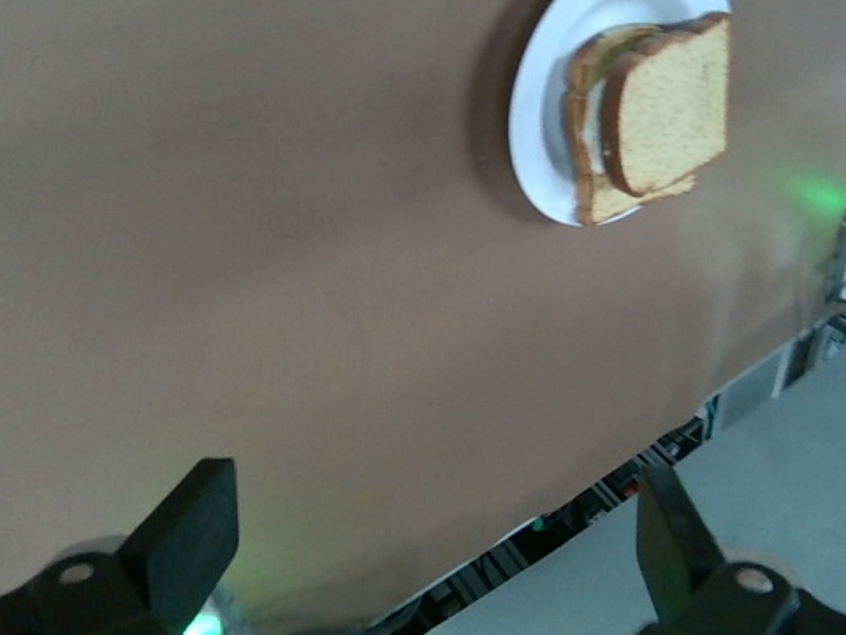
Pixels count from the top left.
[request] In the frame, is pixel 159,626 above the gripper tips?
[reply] No
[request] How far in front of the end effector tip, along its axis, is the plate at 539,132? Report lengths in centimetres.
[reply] 33.1
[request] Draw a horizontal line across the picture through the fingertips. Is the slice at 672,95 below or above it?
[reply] Above
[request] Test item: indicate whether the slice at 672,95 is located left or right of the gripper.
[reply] right
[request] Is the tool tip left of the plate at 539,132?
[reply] Yes
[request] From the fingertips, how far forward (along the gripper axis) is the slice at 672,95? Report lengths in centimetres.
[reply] 33.6
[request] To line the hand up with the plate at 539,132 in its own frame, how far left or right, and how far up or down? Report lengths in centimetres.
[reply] right by 5.0 / up by 11.3
